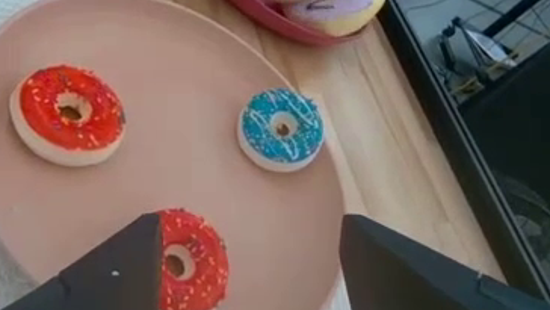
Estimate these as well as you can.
Since the salmon-pink plate at pixel 5,203 won't move, the blue donut at pixel 280,129 must go to the left in the image to meet it.
For the salmon-pink plate at pixel 5,203 versus the blue donut at pixel 280,129 in the camera frame, the vertical direction is down.
the salmon-pink plate at pixel 5,203 is the destination; in depth from the camera, the blue donut at pixel 280,129 goes closer
